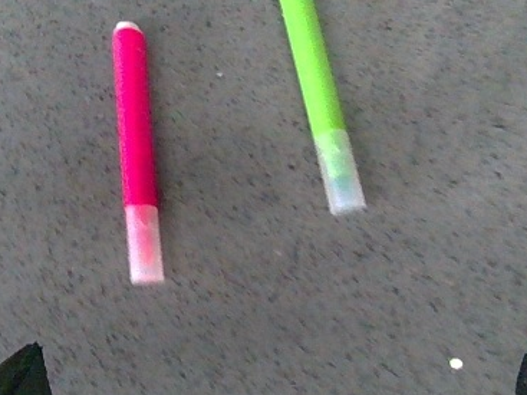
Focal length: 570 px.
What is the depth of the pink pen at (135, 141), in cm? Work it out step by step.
True size ≈ 13.2 cm
Opposite edges: (126, 21), (146, 282)
Size in pixels = √((146 - 126)² + (282 - 21)²) = 262 px
Distance from the camera = focal length × true size / size in pixels = 570 × 13.2 / 262 = 28.7 cm
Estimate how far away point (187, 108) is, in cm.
28.6
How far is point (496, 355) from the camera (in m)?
0.234
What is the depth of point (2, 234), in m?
0.293
